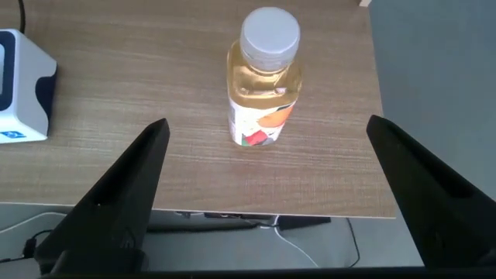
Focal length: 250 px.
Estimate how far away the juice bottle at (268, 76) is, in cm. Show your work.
Actual span ≈ 5.9 cm
Opposite edges: (227, 76), (301, 76)
Apparent span = 301 - 227 = 74 px
Depth = focal length × actual span / apparent span = 250 × 5.9 / 74 = 19.9 cm
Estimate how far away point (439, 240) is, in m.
0.074
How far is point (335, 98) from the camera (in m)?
0.359
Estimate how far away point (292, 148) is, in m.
0.330
